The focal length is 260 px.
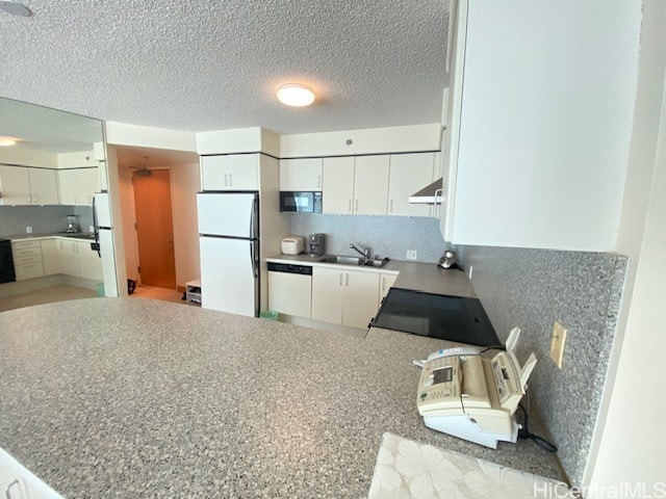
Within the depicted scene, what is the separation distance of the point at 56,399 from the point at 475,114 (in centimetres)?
137

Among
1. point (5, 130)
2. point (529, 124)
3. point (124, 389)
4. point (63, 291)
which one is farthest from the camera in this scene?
point (63, 291)

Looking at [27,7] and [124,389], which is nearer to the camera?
[124,389]

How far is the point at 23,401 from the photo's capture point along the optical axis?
31.0 inches

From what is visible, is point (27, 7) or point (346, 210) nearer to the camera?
point (27, 7)

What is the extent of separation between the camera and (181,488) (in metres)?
0.56

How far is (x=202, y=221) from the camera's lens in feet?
10.5

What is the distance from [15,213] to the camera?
9.98ft

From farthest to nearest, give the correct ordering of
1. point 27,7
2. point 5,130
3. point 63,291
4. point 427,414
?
point 63,291
point 5,130
point 27,7
point 427,414

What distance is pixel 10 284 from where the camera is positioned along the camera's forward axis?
2.98m

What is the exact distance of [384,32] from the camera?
128 cm

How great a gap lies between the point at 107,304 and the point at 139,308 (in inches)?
9.6

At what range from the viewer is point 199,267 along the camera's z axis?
431 centimetres

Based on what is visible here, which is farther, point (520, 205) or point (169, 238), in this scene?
point (169, 238)

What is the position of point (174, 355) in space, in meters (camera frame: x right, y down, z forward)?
(-0.64, 0.42, 1.06)

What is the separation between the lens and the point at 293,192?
3221 millimetres

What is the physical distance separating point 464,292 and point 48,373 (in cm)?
234

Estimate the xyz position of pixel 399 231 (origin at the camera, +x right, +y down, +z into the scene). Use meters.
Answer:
(0.81, -0.22, 3.24)

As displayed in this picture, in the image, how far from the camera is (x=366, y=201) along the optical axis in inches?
118

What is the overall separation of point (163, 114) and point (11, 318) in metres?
2.00

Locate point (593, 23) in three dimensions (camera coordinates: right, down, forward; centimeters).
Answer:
(49, -43, 50)

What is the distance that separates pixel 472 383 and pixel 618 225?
19.5 inches

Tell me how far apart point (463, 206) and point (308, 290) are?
8.63ft
